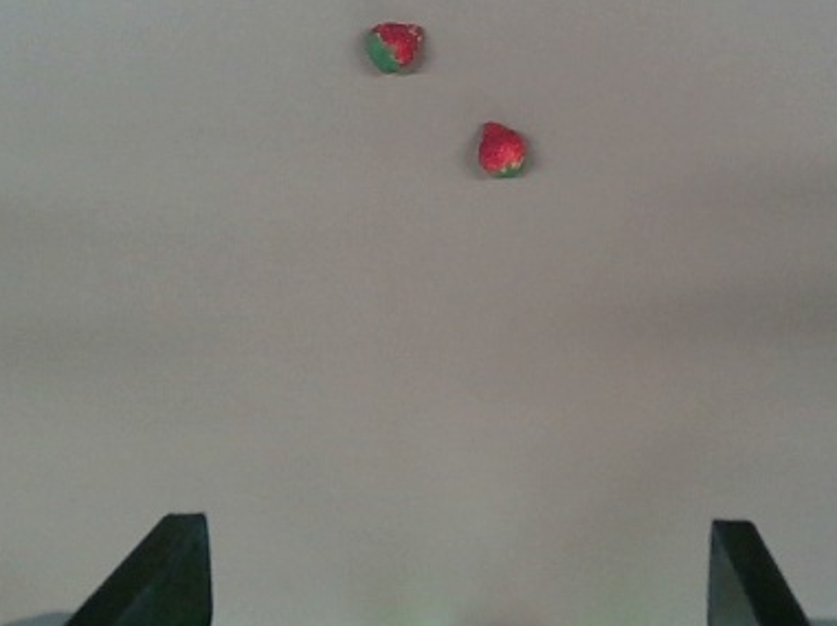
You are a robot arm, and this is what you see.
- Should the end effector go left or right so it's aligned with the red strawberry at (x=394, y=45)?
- My answer: left.
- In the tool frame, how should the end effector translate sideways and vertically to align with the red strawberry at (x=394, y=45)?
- Move 68 mm left and 133 mm up.
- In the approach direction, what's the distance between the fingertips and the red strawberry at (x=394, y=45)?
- I'd say 398 mm.
